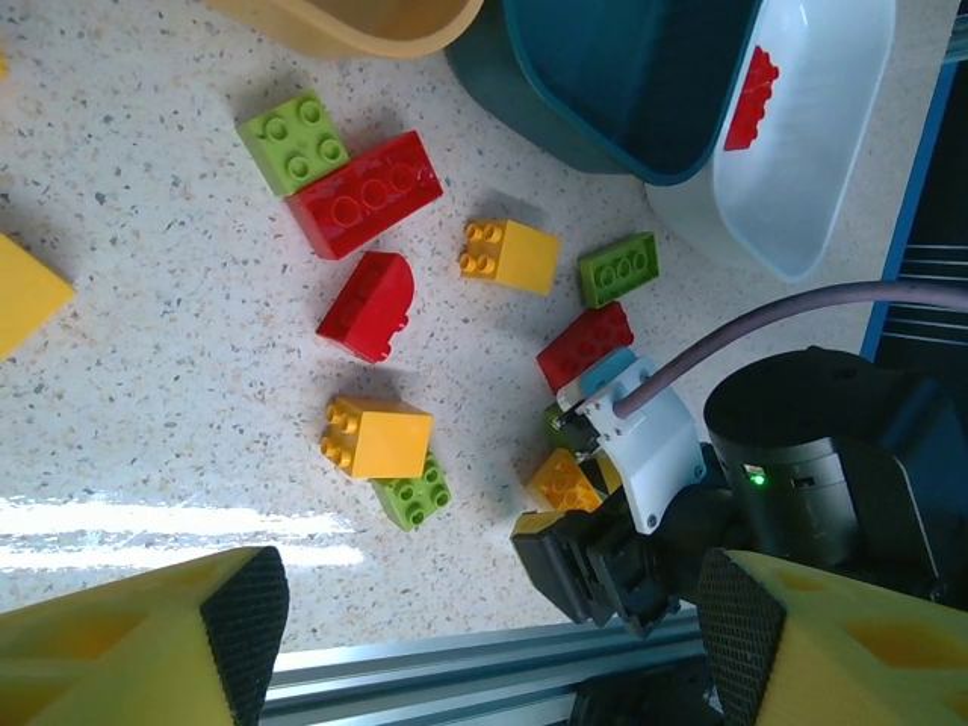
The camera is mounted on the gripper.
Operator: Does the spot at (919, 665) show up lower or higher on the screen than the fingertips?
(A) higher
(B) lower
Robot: B
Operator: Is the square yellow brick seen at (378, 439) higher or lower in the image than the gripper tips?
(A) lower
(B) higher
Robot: B
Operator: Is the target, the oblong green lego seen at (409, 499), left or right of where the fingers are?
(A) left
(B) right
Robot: A
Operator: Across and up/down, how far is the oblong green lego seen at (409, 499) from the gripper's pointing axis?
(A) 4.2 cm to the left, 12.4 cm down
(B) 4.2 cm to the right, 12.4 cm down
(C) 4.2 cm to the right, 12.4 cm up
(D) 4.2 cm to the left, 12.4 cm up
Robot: A
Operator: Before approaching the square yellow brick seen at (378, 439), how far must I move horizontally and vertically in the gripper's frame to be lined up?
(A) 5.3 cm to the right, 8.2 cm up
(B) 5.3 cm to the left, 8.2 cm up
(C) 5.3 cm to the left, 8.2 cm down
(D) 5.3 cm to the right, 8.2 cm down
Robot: C
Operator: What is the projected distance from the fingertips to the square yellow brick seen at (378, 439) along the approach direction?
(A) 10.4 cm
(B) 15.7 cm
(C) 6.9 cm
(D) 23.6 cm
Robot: B
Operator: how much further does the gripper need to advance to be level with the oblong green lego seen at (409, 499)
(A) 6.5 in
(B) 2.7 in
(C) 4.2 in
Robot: A
